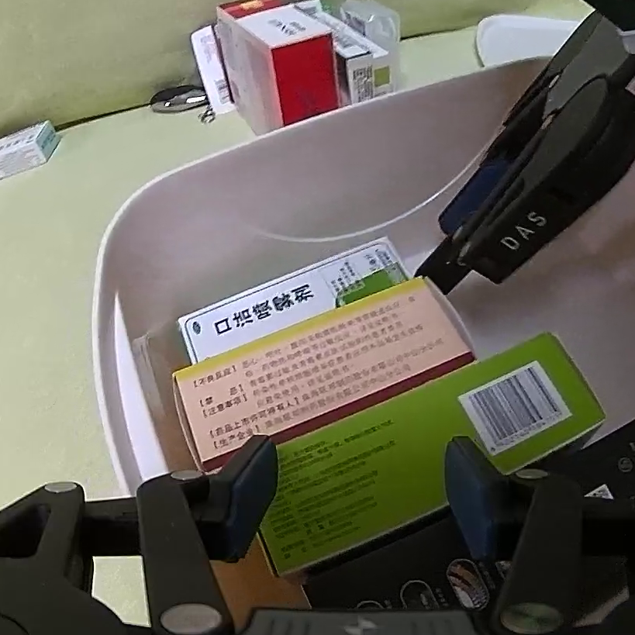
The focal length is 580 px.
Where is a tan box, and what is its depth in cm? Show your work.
Location: (287, 384)
Endpoints: (183, 425), (456, 316)
Size in pixels = √((456 - 183)² + (425 - 316)²) = 294 px
Real size ≈ 10.5 cm
Depth = focal length · real size / size in pixels = 580 · 10.5 / 294 = 20.7 cm
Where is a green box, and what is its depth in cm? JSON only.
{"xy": [369, 471], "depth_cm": 17.3}
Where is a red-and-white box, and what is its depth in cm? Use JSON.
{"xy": [274, 51], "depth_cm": 33.8}
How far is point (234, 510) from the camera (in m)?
0.10
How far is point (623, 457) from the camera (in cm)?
17.4
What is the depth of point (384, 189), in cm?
29.6
